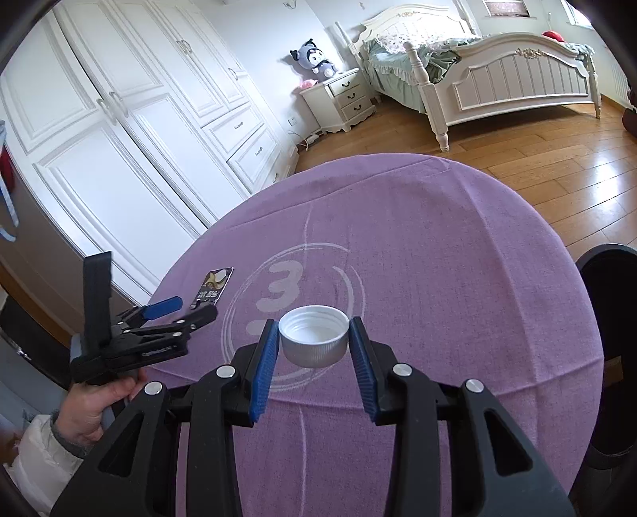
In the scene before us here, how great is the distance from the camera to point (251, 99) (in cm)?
166.2

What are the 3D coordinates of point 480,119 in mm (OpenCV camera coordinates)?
(1241, -1084, 1244)

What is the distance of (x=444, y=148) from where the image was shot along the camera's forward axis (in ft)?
4.001

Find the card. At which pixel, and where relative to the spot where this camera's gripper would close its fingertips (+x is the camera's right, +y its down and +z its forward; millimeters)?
(217,284), offset (-123, -12, 171)

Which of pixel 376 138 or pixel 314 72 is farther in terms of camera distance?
pixel 314 72

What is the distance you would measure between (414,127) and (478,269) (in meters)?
1.987

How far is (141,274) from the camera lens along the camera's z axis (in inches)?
24.02

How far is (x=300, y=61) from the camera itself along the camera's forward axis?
199.0cm

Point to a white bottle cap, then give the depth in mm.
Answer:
[313,342], 105 mm

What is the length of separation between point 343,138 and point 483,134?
135.3 cm

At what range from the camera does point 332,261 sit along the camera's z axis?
224 millimetres

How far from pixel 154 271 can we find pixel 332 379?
0.723 metres

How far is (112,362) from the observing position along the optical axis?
0.140 meters

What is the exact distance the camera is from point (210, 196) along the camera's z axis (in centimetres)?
97.8

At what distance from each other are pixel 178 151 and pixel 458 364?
111.3 centimetres

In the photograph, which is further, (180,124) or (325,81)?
(325,81)

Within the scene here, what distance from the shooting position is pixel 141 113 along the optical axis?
65.2 centimetres

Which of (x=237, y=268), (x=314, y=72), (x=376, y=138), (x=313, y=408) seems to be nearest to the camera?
(x=313, y=408)

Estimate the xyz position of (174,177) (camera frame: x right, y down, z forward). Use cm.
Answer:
(-53.2, -34.2, 79.5)

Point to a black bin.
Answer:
[609,358]
